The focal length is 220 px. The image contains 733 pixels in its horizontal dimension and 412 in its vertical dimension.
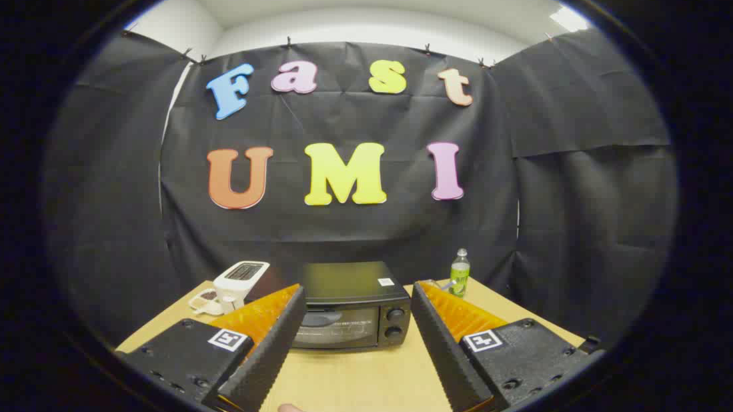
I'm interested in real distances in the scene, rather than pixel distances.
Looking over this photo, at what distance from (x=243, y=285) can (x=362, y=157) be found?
72.6cm

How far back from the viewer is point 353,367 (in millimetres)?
307

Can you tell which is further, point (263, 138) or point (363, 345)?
point (263, 138)

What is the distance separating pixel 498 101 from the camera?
958 mm

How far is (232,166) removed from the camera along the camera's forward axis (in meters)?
0.817

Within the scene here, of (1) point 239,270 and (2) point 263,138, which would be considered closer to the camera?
(1) point 239,270

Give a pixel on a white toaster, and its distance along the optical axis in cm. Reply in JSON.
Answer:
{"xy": [239, 281], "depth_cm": 43.7}

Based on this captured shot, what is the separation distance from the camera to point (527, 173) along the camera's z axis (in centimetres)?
85.2

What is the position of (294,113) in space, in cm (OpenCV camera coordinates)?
(-33.0, -49.4, 88.7)

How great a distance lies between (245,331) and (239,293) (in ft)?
1.399

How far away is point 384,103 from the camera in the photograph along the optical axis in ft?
3.080

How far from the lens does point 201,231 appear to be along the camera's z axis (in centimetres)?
73.3

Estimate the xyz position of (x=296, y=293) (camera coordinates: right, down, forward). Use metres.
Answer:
(-0.045, 0.065, 0.127)

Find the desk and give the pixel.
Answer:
(356, 378)

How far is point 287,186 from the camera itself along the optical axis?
852 millimetres

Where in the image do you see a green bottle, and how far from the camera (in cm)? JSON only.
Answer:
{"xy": [459, 273], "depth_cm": 54.5}

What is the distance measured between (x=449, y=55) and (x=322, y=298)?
1572 mm

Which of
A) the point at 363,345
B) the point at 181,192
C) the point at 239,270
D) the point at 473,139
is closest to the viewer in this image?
the point at 363,345

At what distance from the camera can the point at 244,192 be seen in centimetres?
81.2

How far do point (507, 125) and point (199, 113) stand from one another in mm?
1651
